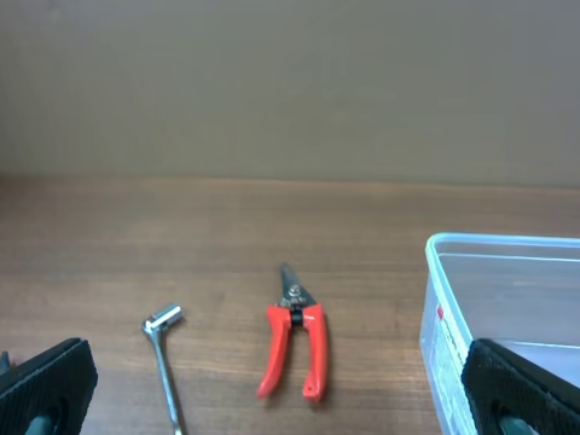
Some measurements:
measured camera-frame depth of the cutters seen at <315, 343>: 31.1cm.
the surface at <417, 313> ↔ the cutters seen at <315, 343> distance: 10.8cm.
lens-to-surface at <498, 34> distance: 52.3cm.
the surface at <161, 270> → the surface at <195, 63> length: 31.3cm.
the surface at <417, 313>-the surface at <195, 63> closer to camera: The surface at <417, 313>.
